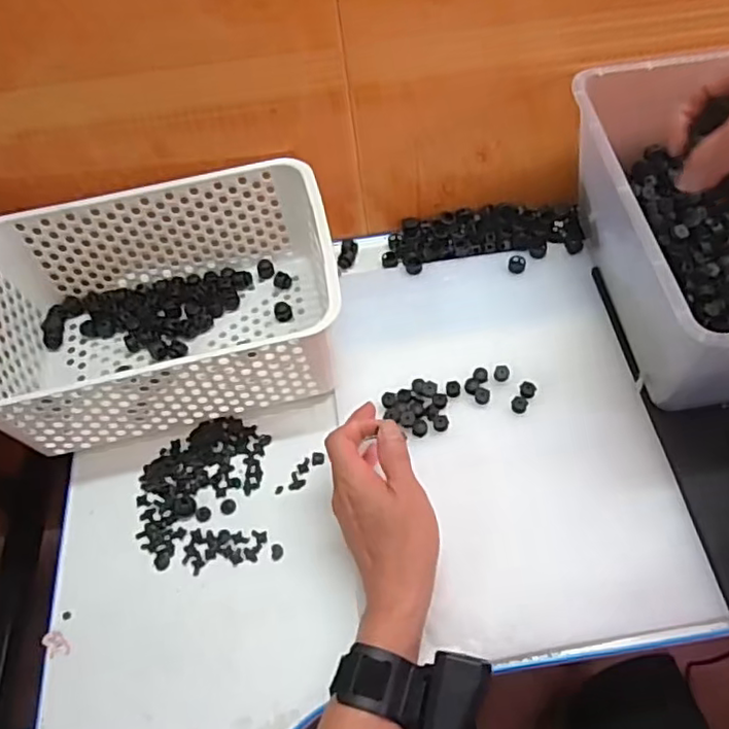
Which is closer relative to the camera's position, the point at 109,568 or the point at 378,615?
the point at 378,615

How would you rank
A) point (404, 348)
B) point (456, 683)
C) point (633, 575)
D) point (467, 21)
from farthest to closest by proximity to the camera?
point (404, 348), point (467, 21), point (633, 575), point (456, 683)

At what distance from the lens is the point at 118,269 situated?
0.660m

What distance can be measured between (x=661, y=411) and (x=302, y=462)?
1.016 feet

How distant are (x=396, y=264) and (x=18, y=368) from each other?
1.211ft

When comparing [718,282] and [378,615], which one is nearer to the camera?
[378,615]

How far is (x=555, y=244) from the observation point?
65.0cm

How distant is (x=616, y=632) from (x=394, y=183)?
0.453 m

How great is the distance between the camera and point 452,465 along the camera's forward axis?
537mm

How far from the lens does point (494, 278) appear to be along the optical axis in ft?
2.092

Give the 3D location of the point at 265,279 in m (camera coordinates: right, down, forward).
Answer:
(-0.100, -0.085, 0.665)

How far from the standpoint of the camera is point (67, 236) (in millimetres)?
625

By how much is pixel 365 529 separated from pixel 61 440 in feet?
0.946

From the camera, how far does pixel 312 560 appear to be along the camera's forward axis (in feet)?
1.679

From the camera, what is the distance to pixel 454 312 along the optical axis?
62.7cm

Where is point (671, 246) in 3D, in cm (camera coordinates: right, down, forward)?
(28.7, -10.9, 58.9)

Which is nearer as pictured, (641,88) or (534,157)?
(641,88)

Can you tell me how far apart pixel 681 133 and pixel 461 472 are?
29.6 cm

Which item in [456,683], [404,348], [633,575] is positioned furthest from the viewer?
[404,348]

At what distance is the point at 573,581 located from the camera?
0.478 meters

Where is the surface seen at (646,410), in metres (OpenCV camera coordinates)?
(0.242, 0.040, 0.537)

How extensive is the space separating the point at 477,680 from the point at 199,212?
0.473 metres

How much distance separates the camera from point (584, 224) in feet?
2.087
